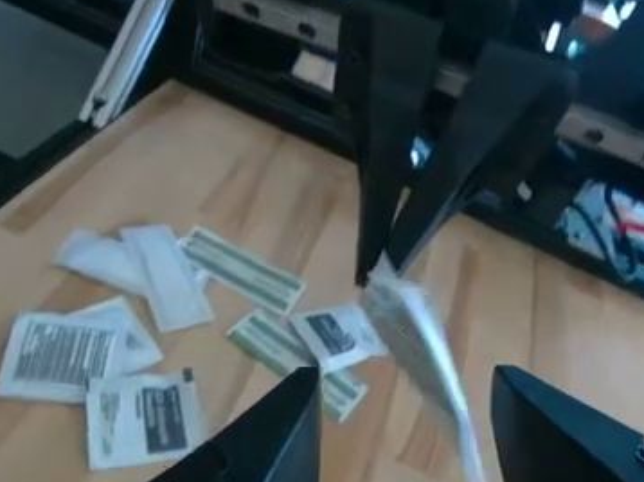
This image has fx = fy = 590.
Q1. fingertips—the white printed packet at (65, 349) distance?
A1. 26.1 centimeters

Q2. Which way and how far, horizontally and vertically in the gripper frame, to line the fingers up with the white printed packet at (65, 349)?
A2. left: 16.8 centimeters / down: 7.8 centimeters

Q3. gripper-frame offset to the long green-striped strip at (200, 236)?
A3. left: 12.4 centimeters / down: 4.7 centimeters / forward: 29.9 centimeters

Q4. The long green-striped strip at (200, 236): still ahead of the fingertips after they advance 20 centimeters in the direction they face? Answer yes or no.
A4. yes

